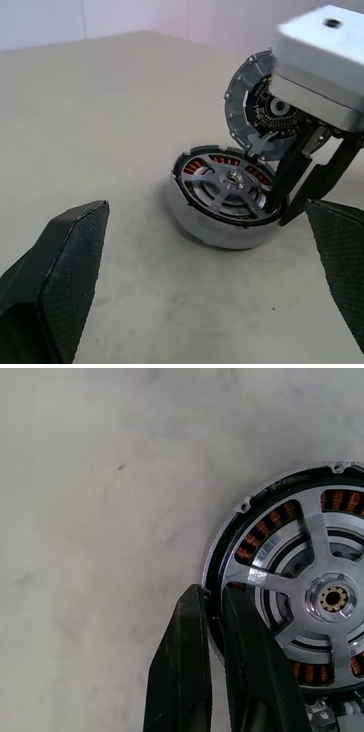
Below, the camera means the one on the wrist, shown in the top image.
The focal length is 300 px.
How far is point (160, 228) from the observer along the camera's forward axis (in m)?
0.21

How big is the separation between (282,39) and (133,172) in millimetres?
179

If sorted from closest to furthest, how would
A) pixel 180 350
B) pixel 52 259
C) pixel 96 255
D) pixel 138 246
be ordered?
pixel 52 259 → pixel 96 255 → pixel 180 350 → pixel 138 246

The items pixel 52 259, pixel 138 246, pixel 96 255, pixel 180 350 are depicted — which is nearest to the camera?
pixel 52 259

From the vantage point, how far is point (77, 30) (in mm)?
643

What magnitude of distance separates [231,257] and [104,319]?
8.6 centimetres

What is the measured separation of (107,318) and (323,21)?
166mm

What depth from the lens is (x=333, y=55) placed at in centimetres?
9.8

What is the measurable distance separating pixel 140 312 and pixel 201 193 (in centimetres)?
8.5

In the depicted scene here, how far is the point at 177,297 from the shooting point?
0.17m

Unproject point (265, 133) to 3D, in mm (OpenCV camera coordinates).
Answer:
(54, -31, 195)

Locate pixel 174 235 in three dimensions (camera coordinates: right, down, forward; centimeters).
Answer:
(-0.5, 3.7, 20.7)

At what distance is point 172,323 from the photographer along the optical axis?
157 millimetres

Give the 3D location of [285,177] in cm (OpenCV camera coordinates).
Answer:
(6.5, -0.3, 19.0)

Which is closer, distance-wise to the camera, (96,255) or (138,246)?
(96,255)

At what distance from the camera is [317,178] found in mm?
180

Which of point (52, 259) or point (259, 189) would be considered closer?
point (52, 259)

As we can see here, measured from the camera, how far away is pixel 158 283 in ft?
0.57

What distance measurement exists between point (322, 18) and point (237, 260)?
0.459 feet

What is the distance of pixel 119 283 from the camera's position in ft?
0.57

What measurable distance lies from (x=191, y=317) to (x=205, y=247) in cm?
5.0

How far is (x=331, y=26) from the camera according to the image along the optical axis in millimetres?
110

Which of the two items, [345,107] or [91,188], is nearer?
[345,107]
